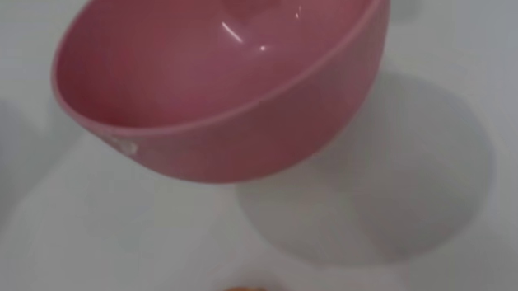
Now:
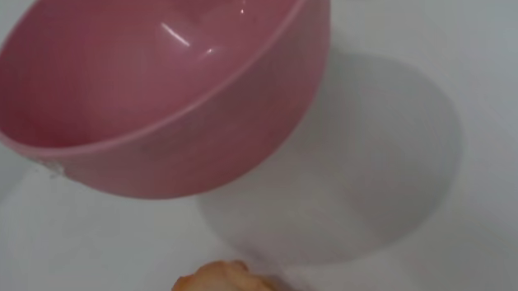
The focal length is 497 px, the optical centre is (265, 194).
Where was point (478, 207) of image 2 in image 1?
[479, 258]
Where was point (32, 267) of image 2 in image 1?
[52, 266]
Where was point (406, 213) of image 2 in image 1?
[411, 256]
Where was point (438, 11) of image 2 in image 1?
[459, 63]
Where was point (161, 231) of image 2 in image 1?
[179, 245]
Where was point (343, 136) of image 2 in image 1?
[358, 173]
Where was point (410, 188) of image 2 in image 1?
[417, 232]
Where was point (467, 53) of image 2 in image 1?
[482, 107]
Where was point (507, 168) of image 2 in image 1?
[509, 224]
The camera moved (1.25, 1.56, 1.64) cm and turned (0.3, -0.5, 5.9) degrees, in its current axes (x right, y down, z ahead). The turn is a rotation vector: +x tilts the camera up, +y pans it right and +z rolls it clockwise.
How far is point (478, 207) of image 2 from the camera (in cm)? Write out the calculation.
In image 1: (479, 258)
Lens distortion: small
Corrected for the turn = (479, 258) rotated by (-0.3, 0.5, -5.9) degrees = (490, 238)
Disparity in y = 238 - 207 = 31 px
Pixels from centre = 238 - 194 = 44 px
Depth = (focal length · move down - pixels from centre · move ahead) / disparity = (497 · 1.56 - 44 · 1.64) / 31 = (775.32 - 72.16) / 31 = 703.16 / 31 = 22.7 cm
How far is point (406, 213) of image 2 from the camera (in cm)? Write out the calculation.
In image 1: (411, 256)
Lens distortion: small
Corrected for the turn = (411, 256) rotated by (-0.3, 0.5, -5.9) degrees = (422, 243)
Disparity in y = 243 - 213 = 30 px
Pixels from centre = 243 - 194 = 49 px
Depth = (focal length · move down - pixels from centre · move ahead) / disparity = (497 · 1.56 - 49 · 1.64) / 30 = (775.32 - 80.36) / 30 = 694.96 / 30 = 23.2 cm
